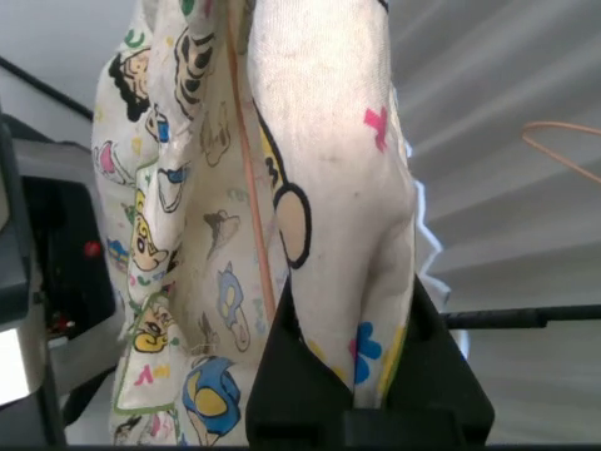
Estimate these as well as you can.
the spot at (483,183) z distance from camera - 1284 mm
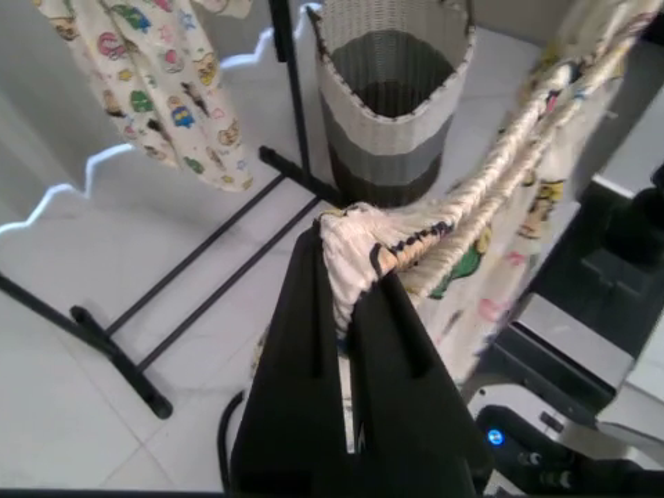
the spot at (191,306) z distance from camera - 1136 mm
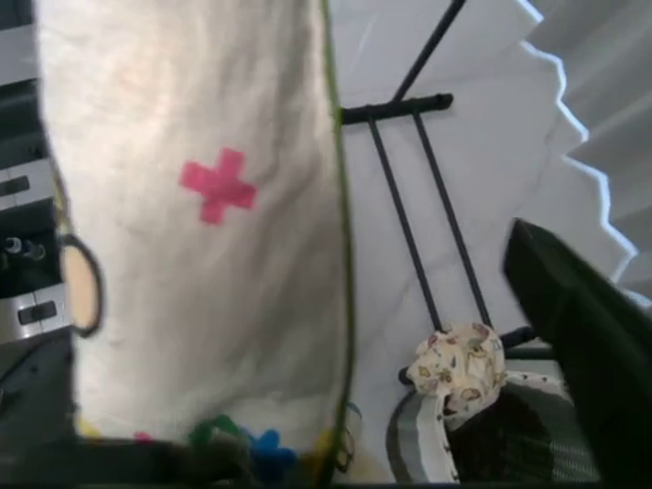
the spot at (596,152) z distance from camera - 1298 mm
